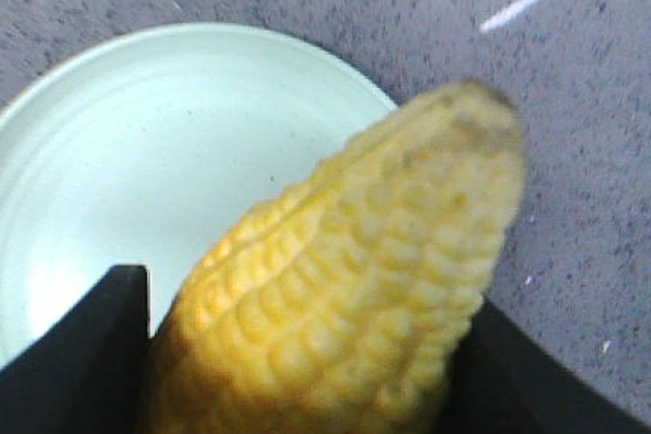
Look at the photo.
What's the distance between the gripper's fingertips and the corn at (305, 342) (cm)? 2.7 centimeters.
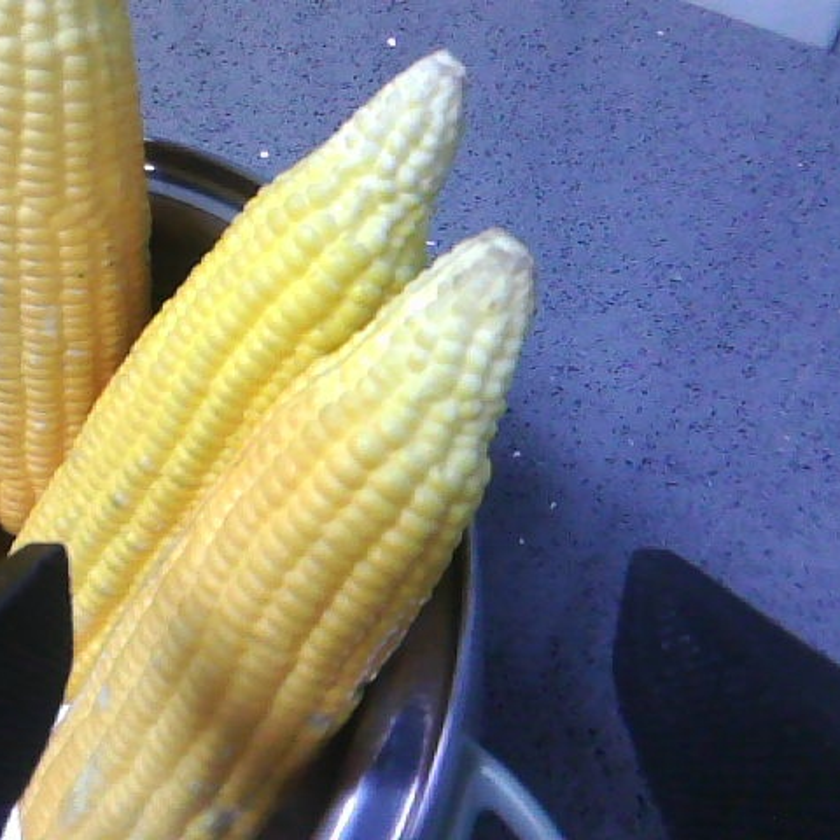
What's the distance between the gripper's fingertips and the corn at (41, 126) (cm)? 12.2 centimeters.
